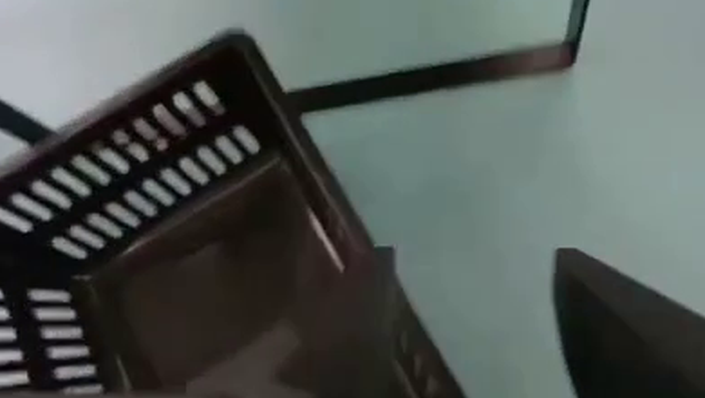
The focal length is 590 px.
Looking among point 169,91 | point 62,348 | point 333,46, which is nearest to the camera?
point 169,91

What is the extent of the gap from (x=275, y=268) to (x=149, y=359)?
0.05 meters

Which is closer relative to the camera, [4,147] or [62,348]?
[62,348]

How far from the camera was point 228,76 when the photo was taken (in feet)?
0.55

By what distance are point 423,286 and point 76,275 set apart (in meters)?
0.12

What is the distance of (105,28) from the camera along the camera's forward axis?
9.85 inches

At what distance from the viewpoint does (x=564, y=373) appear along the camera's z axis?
0.17 meters

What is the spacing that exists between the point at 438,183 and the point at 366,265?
0.344ft

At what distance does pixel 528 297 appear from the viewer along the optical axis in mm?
180

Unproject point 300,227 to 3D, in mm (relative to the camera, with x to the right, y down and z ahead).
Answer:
(-16, 9, 198)

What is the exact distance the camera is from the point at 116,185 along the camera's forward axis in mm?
185

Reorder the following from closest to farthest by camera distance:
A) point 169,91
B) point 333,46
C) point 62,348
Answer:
1. point 169,91
2. point 62,348
3. point 333,46

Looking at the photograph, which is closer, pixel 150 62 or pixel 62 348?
pixel 62 348

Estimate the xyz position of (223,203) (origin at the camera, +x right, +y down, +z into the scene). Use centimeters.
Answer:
(-4.3, 0.1, 20.8)

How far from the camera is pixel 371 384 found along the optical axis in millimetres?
80

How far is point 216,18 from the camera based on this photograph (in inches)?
9.38

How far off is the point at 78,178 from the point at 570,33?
16.5 cm

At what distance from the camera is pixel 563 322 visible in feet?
0.32

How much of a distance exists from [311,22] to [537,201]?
0.11 m

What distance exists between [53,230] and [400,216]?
0.352 feet

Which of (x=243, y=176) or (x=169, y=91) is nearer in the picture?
(x=169, y=91)

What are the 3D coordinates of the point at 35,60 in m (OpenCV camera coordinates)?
(-0.129, -0.057, 0.254)

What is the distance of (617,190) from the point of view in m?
0.18
